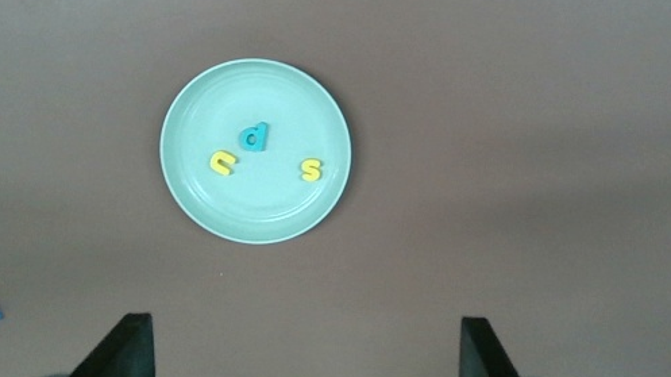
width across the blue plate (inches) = 8
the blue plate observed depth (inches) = 23
